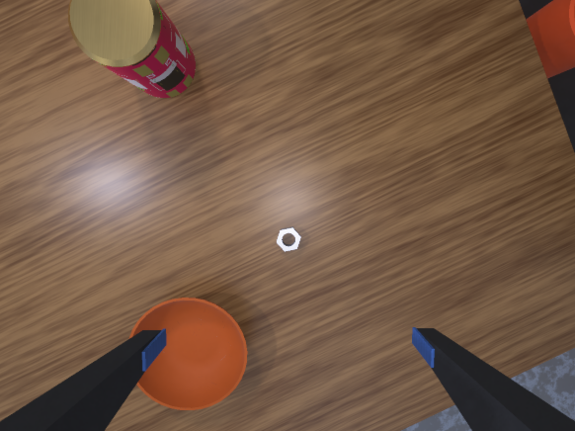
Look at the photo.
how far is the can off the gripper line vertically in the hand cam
179 mm up in the tool frame.

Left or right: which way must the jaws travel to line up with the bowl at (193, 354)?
Left, judging by the image.

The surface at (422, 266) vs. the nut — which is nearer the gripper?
Go with the nut.

